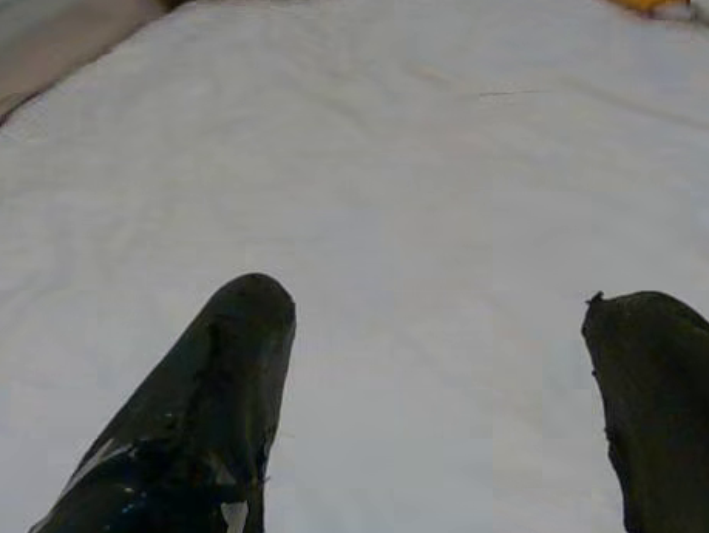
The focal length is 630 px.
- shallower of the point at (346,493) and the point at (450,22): point at (346,493)
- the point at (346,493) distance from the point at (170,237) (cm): 29.0
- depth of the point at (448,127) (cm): 60.7
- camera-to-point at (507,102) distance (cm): 63.7
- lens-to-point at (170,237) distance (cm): 51.3
